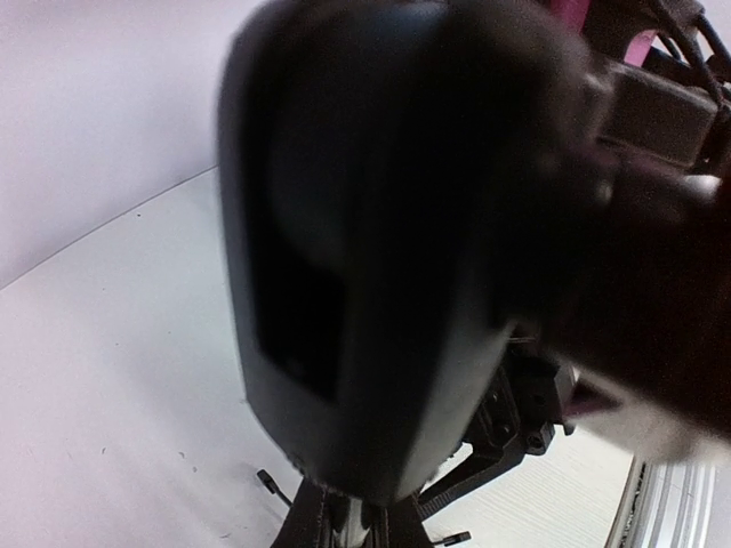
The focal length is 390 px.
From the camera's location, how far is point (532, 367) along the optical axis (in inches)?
5.92

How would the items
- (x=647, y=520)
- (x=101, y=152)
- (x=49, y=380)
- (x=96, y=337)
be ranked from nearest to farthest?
(x=647, y=520), (x=49, y=380), (x=96, y=337), (x=101, y=152)

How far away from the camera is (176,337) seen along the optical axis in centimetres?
36.6

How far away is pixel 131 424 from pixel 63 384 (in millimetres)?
97

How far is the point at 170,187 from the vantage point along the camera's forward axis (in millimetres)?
551

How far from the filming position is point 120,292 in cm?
39.6

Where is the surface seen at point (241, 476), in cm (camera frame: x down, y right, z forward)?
(17.0, -9.2, 27.7)

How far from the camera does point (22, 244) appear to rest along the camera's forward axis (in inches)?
15.47

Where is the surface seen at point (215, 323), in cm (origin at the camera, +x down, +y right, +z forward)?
(5.8, -14.4, 38.4)

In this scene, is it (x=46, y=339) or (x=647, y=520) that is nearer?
(x=647, y=520)

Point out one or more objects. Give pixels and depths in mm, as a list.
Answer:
- tripod legs (343, 520): 68 mm

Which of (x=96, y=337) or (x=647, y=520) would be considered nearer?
(x=647, y=520)

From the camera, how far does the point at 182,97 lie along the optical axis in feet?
1.673

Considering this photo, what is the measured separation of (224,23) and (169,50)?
101 millimetres

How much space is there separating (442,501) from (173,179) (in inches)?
23.35

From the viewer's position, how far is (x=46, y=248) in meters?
0.428

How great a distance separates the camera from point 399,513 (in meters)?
0.064

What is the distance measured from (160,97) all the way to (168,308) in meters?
0.314
